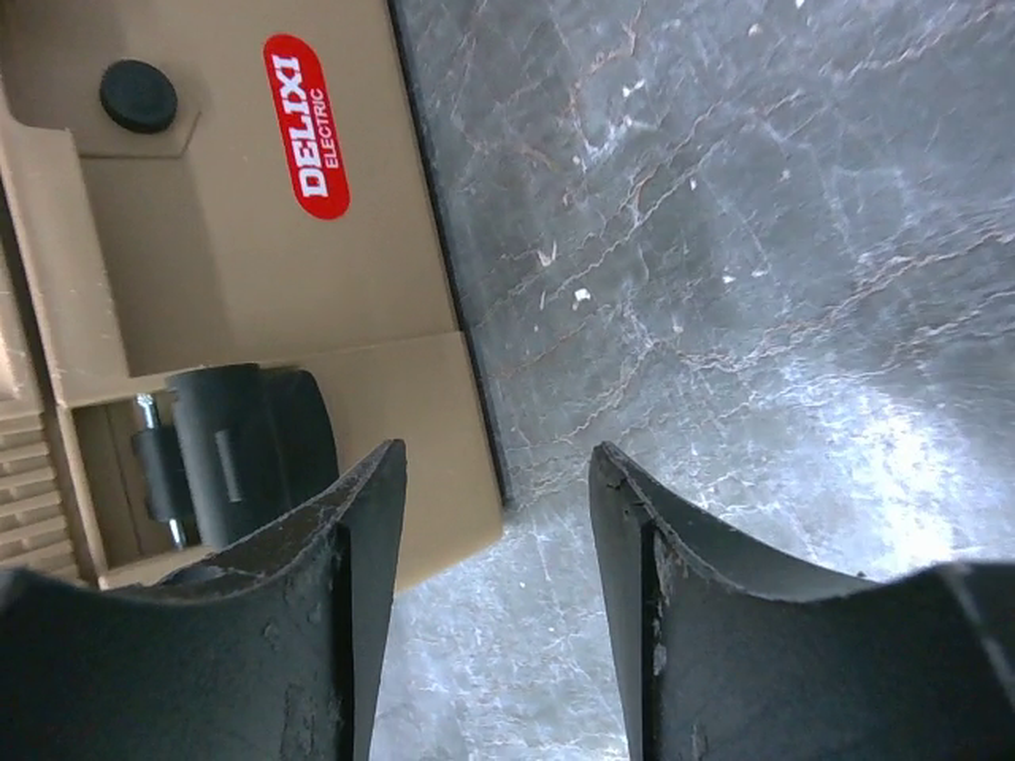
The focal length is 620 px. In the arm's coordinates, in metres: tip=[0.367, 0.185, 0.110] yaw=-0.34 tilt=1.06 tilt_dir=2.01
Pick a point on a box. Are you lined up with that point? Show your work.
Box: pixel (195, 244)
Going straight down, the gripper lands at: (719, 394)
Error right in the image ≈ -0.139 m
Error up in the image ≈ 0.052 m
Image right, in the arm's axes = (cos(yaw), sin(yaw)) = (cos(-0.34), sin(-0.34)) = (0.943, -0.333)
Image up, in the arm's axes = (-sin(yaw), cos(yaw)) = (0.333, 0.943)
Move = error right × image right + error up × image up = -0.139 × (0.943, -0.333) + 0.052 × (0.333, 0.943) = (-0.114, 0.095) m
Goal = tip + move = (0.367, 0.185) + (-0.114, 0.095) = (0.253, 0.280) m
Distance to move = √((-0.114)² + 0.095²) = 0.148 m
Lined up (within 0.02 m)? 0.148 ≥ 0.02, so no
